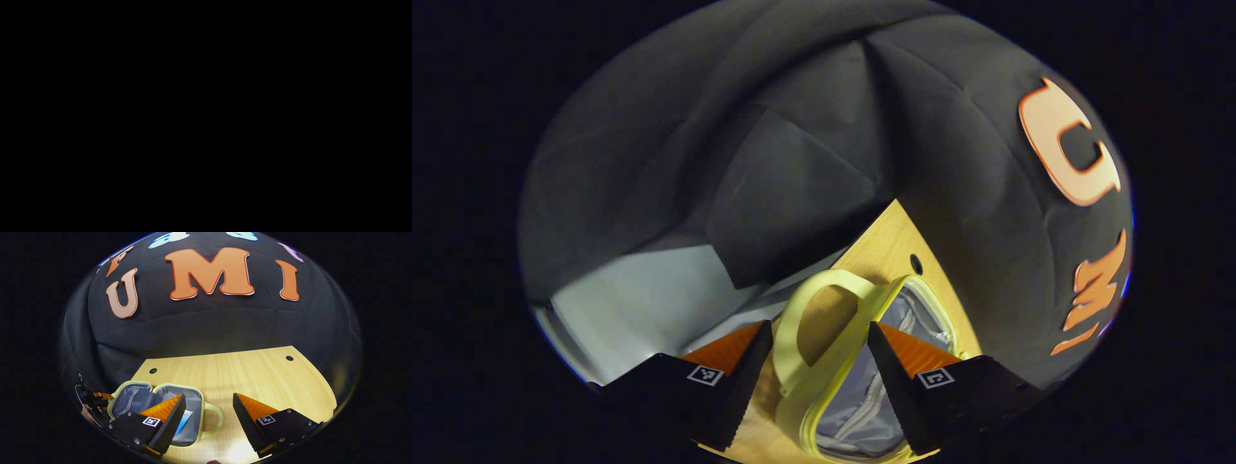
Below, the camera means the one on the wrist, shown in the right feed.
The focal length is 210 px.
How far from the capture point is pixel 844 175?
0.55m

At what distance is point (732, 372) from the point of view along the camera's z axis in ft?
0.22

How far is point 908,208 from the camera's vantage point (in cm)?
55.7

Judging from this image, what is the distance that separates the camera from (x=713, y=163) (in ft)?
1.53

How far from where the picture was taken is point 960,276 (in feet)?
1.74

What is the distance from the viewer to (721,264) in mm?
715

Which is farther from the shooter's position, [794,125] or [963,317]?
[963,317]

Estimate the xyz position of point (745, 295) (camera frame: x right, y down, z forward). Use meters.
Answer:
(-0.298, 0.255, 0.715)

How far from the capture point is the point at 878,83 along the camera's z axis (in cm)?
35.8

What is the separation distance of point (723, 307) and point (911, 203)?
741 mm

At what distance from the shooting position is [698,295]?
0.61 metres

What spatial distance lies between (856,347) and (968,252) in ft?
1.70

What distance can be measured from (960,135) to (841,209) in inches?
16.13

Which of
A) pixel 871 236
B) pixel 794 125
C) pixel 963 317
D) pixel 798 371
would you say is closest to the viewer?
pixel 798 371

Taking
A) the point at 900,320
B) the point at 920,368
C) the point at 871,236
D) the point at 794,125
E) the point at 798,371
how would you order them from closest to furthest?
the point at 920,368
the point at 798,371
the point at 900,320
the point at 871,236
the point at 794,125

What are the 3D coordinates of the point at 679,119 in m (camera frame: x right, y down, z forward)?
(-0.281, -0.257, 0.261)

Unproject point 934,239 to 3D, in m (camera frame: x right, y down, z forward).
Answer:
(0.324, 0.012, 0.545)

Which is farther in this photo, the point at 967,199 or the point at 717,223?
the point at 717,223

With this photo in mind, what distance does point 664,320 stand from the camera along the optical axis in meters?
0.49

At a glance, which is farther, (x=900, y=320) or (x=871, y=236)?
(x=871, y=236)

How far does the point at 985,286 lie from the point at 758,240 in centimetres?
75.5

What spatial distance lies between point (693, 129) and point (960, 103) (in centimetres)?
58.8

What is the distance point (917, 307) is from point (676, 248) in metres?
0.79
